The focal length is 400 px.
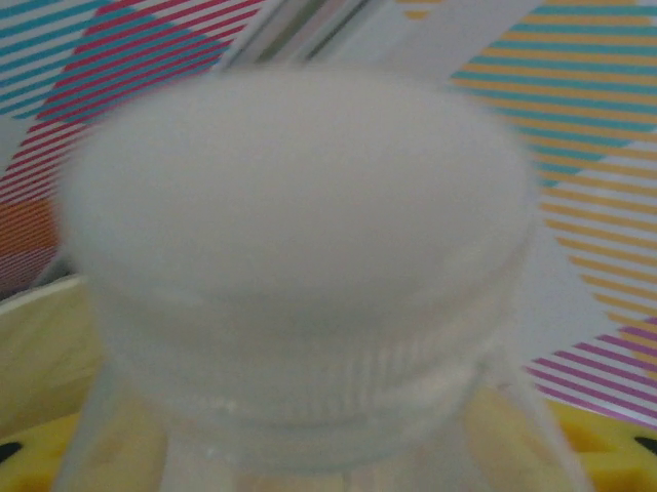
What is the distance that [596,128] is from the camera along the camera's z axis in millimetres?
212

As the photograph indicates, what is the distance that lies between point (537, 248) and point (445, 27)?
0.467 ft

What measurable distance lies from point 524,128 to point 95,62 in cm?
23.7

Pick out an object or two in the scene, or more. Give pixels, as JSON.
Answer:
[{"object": "blurred white-capped clear bottle", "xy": [308, 205]}]

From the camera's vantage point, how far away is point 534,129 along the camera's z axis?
0.741 ft

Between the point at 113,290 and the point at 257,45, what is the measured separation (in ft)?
0.654

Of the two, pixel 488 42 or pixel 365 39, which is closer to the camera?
pixel 488 42

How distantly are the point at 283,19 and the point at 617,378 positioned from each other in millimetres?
290

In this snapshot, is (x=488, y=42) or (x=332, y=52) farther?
(x=332, y=52)

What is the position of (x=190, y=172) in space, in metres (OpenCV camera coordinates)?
(-0.042, -0.024, 0.127)

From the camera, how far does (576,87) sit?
21.3cm

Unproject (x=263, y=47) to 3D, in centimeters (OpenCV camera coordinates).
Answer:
(-3.8, -12.8, 25.7)

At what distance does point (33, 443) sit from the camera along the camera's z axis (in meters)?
0.062

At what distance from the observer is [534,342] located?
0.248 m

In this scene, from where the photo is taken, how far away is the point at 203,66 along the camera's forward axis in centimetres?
26.0

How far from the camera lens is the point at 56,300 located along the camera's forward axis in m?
0.143

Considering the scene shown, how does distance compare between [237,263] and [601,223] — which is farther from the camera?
[601,223]

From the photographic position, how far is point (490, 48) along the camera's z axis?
0.228 m
